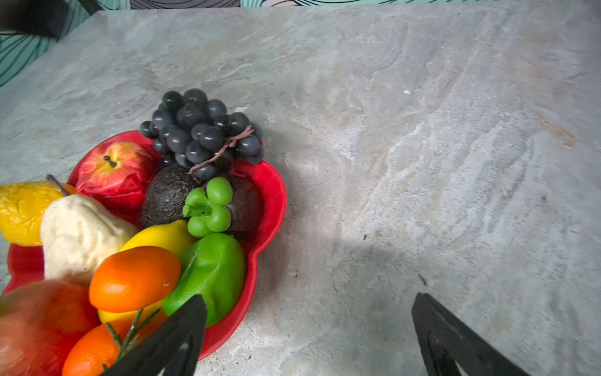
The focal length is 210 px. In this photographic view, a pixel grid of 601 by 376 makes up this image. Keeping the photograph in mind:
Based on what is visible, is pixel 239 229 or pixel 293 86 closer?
pixel 239 229

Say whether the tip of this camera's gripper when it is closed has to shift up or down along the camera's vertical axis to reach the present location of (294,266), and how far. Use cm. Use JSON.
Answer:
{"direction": "down", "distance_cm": 2.4}

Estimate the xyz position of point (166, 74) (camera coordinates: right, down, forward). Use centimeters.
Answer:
(-26.7, -19.3, 39.4)

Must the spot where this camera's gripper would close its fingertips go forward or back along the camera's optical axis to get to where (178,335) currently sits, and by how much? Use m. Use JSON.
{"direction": "back", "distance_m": 0.022}

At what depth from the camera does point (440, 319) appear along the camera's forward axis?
78 mm

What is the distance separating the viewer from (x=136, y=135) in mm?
248

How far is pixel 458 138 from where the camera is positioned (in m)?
0.257

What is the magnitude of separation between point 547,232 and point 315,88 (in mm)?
310

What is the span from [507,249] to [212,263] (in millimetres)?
254

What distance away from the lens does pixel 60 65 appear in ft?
1.483

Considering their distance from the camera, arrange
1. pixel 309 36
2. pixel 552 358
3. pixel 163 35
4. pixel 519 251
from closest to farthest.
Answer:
1. pixel 552 358
2. pixel 519 251
3. pixel 309 36
4. pixel 163 35

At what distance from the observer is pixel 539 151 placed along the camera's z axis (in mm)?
237

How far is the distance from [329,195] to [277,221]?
8.1 centimetres

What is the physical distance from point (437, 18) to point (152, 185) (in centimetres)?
51.3

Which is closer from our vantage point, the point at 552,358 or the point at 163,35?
the point at 552,358

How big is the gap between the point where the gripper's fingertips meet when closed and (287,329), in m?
0.111

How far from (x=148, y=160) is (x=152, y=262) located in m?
0.129

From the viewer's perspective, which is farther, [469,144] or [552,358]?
[469,144]

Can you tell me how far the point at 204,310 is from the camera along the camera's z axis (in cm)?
9.3

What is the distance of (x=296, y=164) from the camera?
0.866 feet

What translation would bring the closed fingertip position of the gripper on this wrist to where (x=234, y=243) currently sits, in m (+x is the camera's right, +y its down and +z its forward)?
(-0.058, -0.007, 0.073)

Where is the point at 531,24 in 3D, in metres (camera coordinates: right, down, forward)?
(0.368, -0.249, 0.348)

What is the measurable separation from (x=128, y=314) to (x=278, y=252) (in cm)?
11.8

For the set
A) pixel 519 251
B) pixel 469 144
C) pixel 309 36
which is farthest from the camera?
pixel 309 36

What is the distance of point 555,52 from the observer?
31.2 centimetres

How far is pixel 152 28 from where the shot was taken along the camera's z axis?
49.4 centimetres

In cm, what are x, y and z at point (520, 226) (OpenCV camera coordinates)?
(20.2, 3.7, 20.2)
